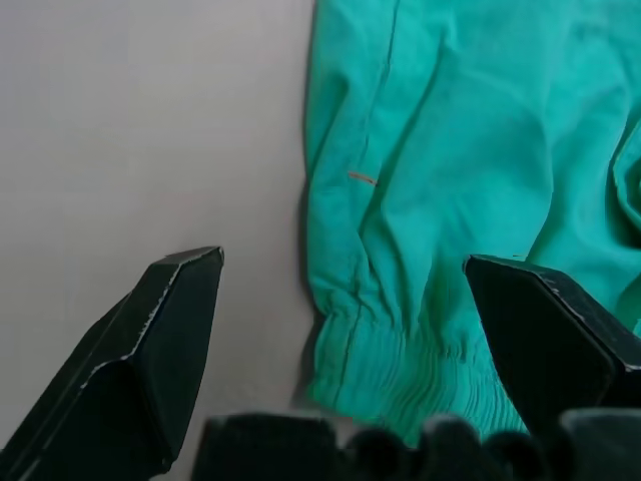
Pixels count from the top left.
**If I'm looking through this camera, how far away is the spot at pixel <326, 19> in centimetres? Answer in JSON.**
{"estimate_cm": 12.2}

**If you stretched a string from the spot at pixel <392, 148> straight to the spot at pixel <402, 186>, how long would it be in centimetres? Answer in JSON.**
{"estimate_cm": 1.3}

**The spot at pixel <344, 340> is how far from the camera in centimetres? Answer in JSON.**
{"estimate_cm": 11.5}

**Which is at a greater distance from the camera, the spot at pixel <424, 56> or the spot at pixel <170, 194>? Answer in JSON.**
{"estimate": "spot at pixel <424, 56>"}

